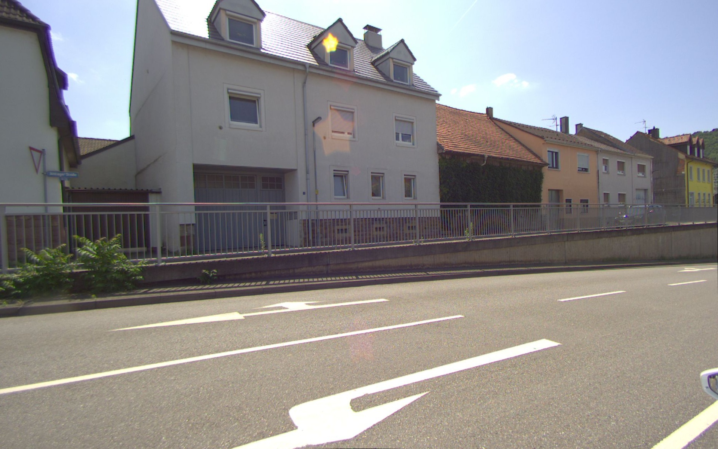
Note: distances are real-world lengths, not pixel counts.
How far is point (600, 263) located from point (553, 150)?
15687mm

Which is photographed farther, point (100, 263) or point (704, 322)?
point (100, 263)

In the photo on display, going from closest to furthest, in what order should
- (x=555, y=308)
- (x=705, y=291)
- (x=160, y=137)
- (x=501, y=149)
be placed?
(x=555, y=308) < (x=705, y=291) < (x=160, y=137) < (x=501, y=149)

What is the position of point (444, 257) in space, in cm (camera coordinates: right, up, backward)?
(282, -101, -1264)

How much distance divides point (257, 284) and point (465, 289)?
16.4 feet

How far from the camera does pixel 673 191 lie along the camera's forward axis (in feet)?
153

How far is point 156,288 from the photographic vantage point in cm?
792

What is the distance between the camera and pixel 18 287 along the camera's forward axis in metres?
6.72

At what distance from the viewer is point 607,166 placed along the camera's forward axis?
34393 millimetres

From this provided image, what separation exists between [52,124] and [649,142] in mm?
60764

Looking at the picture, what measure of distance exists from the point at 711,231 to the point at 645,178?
45.2ft

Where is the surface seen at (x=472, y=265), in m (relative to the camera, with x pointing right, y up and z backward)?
(4.05, -1.36, -13.42)

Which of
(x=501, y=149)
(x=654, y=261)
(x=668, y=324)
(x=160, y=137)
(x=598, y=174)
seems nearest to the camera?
(x=668, y=324)

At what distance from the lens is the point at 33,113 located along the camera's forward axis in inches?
439

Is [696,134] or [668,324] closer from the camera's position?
[668,324]

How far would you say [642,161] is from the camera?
39.1 meters

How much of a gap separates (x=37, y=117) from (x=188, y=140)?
423 centimetres

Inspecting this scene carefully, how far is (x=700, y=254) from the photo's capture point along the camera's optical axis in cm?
2487

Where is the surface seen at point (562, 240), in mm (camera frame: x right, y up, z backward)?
(9148, -596, -16726)

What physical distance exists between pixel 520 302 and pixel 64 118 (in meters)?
14.1

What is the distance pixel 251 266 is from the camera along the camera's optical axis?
900 centimetres

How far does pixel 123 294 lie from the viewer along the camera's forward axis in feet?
24.1

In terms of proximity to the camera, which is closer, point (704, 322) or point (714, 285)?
point (704, 322)
